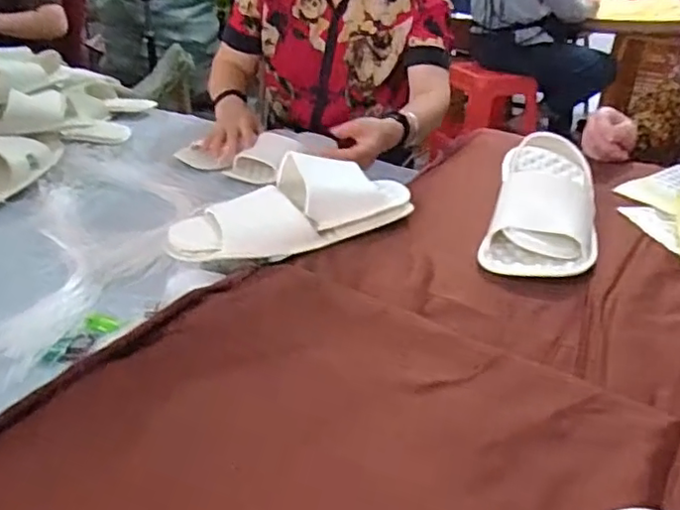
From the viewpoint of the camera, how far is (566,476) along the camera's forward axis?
388mm

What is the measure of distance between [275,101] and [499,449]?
1.016 m

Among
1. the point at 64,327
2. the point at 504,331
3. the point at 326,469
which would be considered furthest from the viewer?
the point at 64,327

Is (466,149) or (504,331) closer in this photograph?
(504,331)

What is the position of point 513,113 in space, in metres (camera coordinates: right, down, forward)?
(0.776, -0.630, 2.750)

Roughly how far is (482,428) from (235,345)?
193mm

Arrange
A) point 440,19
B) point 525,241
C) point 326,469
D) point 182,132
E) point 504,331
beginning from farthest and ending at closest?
point 182,132
point 440,19
point 525,241
point 504,331
point 326,469

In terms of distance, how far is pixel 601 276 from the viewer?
1.973 feet

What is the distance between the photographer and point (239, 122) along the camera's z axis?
1107 mm

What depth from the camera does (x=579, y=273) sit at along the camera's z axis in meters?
0.601

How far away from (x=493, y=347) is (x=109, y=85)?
115.9 centimetres

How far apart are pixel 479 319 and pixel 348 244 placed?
0.178 metres

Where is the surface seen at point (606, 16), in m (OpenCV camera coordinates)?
(1.120, -1.003, 2.594)

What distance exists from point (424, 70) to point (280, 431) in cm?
86.5

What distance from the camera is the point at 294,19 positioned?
45.98 inches

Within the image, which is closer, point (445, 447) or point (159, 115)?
point (445, 447)

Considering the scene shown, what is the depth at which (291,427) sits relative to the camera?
0.408 m

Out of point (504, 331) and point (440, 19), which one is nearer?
point (504, 331)

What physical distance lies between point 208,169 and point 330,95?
1.002 feet

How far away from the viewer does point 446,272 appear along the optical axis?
2.004 feet

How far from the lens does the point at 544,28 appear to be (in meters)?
2.347

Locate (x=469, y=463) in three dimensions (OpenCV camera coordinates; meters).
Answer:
(0.083, 0.133, 0.394)

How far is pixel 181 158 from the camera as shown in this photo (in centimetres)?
108.4
